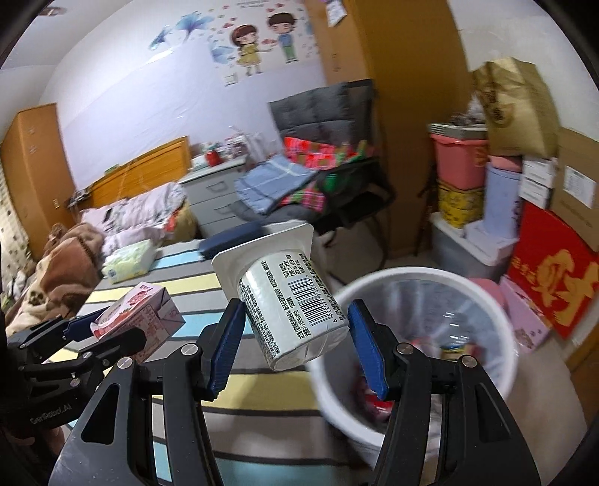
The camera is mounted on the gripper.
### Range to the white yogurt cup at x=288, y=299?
0.103 m

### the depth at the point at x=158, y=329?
0.138 m

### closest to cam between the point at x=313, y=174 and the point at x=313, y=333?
The point at x=313, y=333

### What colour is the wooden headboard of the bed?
The headboard is orange-brown.

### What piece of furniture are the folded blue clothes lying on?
The folded blue clothes are lying on a dark chair.

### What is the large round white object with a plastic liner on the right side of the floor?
It is a trash bin.

